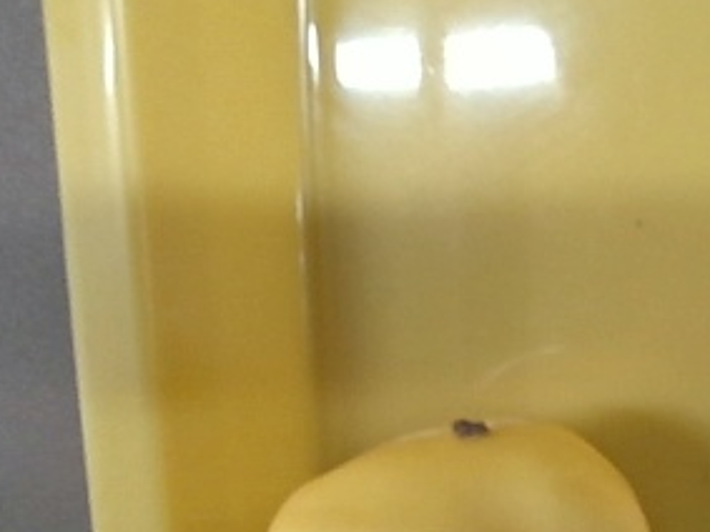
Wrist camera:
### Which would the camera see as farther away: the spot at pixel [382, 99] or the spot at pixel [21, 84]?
The spot at pixel [21, 84] is deeper.

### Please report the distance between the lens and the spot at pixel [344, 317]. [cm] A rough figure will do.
It's about 18 centimetres away.

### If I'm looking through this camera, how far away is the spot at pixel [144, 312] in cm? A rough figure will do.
Depth: 17 centimetres.

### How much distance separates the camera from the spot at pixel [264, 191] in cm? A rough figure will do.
Depth: 17 centimetres.

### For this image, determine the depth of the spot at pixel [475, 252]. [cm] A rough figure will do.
It's about 16 centimetres away.

